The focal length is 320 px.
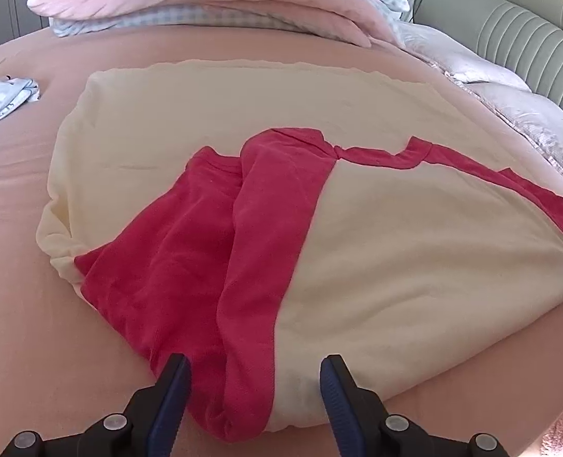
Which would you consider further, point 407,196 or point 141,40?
point 141,40

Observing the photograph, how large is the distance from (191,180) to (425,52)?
95.9 cm

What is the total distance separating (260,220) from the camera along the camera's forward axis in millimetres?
161

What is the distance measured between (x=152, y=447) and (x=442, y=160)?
1.073 feet

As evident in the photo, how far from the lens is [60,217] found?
17.0 centimetres

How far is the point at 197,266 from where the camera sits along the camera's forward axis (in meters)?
0.15

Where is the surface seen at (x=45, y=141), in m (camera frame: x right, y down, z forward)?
(-0.223, -0.094, 0.238)

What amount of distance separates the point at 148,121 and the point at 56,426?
26.0 centimetres

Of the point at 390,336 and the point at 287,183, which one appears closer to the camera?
the point at 390,336

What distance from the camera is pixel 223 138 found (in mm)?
259

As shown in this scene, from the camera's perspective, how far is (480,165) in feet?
0.96

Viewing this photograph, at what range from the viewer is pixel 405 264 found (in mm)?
170

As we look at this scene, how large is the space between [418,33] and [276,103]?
3.383 ft

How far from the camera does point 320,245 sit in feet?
0.53

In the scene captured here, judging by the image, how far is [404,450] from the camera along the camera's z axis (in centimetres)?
5.8

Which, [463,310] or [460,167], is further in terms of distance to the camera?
[460,167]

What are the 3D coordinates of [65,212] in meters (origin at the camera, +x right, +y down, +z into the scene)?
(-0.141, -0.016, 0.176)

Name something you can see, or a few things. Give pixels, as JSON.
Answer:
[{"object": "grey padded headboard", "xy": [544, 44]}]
